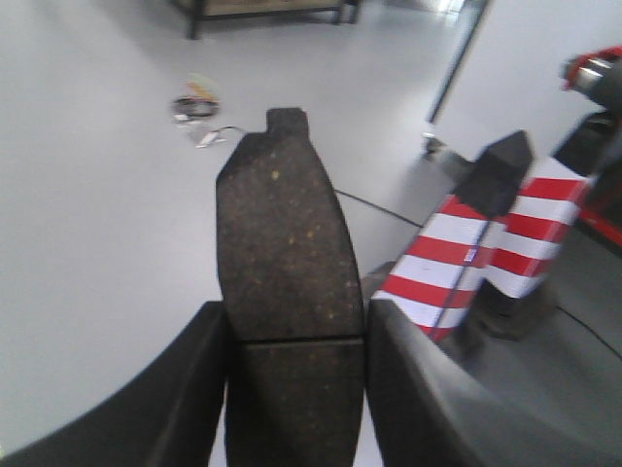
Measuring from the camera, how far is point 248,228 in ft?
0.398

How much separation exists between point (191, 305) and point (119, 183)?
0.583m

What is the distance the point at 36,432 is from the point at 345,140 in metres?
1.601

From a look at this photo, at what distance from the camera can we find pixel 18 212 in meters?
1.478

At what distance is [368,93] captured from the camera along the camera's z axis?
258.9 cm

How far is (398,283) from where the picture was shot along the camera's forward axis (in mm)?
1266

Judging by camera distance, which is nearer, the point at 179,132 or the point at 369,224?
the point at 369,224

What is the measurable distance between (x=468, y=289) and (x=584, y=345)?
1.965 ft

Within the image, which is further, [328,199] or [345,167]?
[345,167]

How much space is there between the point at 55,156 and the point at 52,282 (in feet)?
1.937

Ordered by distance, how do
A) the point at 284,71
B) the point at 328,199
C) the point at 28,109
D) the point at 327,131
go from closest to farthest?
the point at 328,199
the point at 28,109
the point at 327,131
the point at 284,71

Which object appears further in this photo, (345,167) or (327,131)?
(327,131)

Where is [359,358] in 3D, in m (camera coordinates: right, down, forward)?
(0.015, 0.035, 0.116)

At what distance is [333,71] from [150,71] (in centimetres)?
101.1

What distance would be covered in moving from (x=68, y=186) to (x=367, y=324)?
66.43 inches

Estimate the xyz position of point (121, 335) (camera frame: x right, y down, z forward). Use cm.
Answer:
(-45.2, 31.4, 123.1)

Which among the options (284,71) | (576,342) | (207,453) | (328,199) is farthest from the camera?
(284,71)

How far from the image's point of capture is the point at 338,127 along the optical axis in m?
2.253

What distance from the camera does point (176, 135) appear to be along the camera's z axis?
194.6 cm

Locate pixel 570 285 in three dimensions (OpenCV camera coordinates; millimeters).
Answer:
(967, 260, 1718)

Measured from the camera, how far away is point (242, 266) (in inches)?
4.59

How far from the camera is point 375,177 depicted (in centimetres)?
199.7

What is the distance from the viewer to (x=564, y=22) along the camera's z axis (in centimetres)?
159.5
